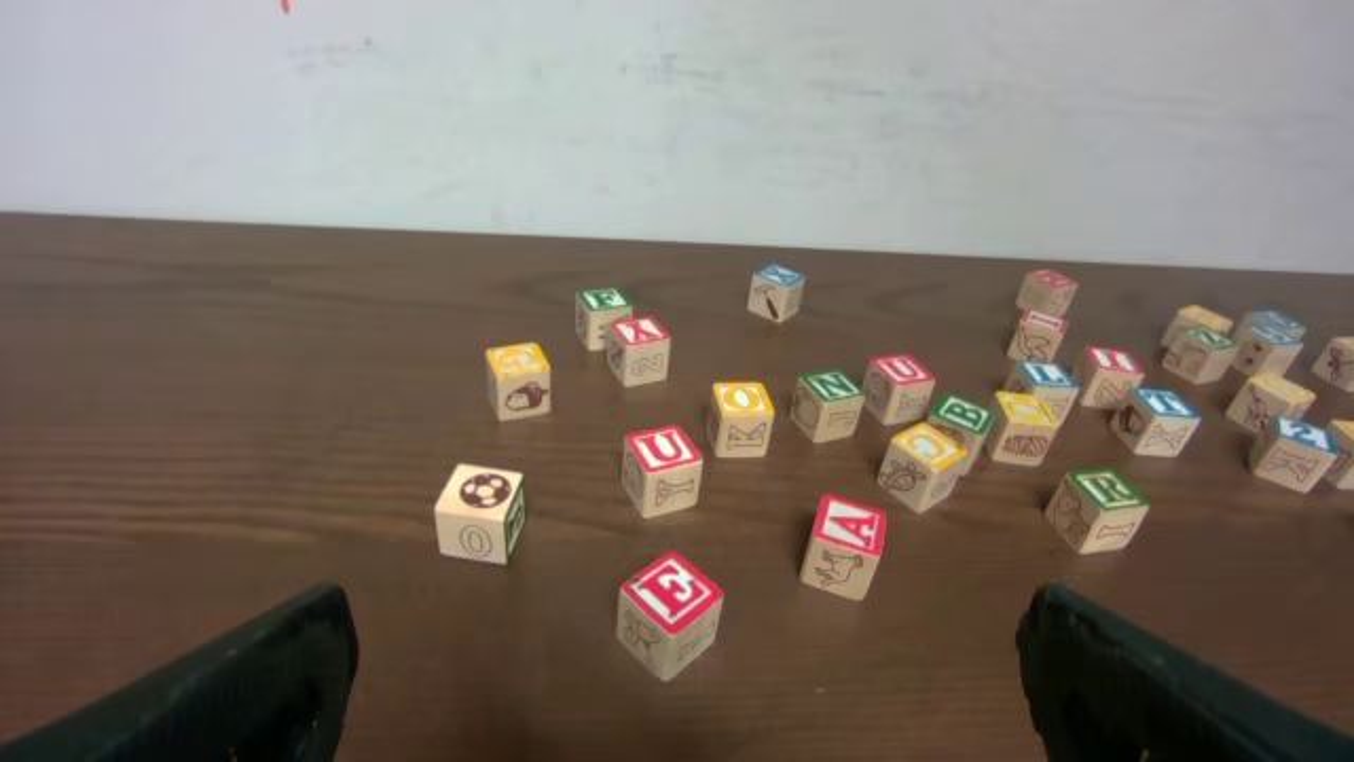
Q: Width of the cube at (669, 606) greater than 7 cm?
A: No
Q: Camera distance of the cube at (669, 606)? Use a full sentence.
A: The estimated depth of the cube at (669, 606) from the camera is 26 cm.
